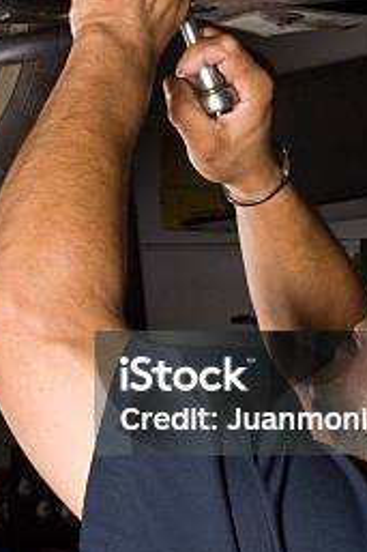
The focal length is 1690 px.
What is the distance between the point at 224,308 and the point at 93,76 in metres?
3.74

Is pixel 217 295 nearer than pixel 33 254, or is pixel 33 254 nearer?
pixel 33 254

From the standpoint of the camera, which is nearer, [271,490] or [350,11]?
[271,490]

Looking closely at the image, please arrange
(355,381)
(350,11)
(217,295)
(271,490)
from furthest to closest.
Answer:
(217,295) → (350,11) → (355,381) → (271,490)

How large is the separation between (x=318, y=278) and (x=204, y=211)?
2.45m

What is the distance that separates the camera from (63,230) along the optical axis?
135 centimetres

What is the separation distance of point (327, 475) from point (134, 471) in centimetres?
15

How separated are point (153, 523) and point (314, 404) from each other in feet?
1.42

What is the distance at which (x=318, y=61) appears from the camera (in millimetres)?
4514

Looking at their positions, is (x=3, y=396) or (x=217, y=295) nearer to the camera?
(x=3, y=396)

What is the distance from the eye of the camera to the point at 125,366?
133 centimetres

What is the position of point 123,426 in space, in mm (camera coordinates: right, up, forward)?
(-45, -113, 1287)

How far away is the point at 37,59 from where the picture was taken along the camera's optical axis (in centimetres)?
267

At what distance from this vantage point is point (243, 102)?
166 centimetres

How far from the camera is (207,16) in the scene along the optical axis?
97.2 inches

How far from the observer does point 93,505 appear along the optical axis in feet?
4.15

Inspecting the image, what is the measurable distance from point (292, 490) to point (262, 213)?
0.66m

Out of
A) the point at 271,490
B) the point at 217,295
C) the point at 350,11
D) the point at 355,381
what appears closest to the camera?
the point at 271,490

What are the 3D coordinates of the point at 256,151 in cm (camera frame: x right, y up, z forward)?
(8, 13, 177)

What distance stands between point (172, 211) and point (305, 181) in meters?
0.97

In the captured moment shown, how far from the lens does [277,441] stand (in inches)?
56.9

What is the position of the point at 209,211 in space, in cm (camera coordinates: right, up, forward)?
(7, 17, 436)

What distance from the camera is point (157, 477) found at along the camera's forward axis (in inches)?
49.4
